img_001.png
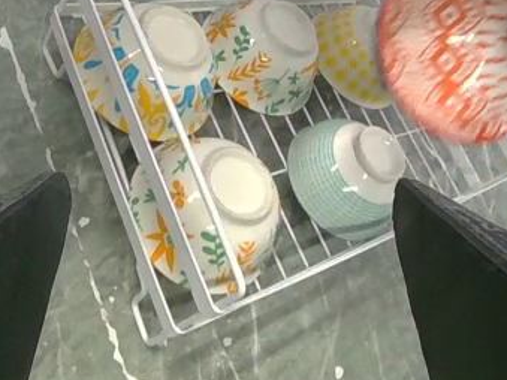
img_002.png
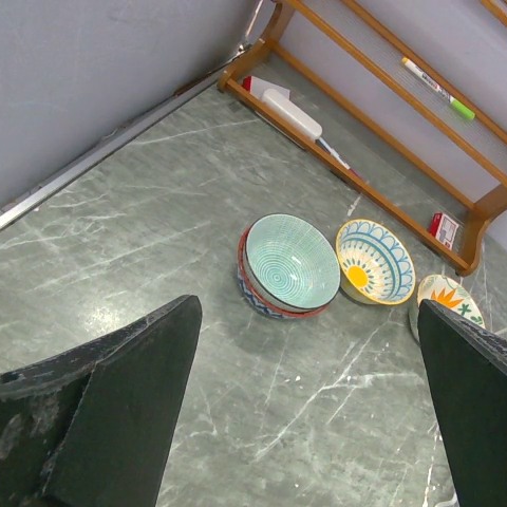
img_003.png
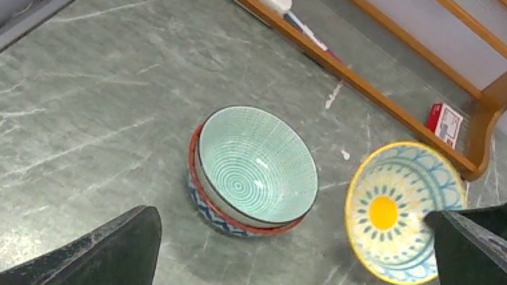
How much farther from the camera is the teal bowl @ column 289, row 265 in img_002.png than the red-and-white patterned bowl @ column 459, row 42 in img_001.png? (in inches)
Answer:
4.3
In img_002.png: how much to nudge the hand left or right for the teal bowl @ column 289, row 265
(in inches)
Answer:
left: 1.1
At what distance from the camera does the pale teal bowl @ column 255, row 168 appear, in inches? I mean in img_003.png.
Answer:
18.2
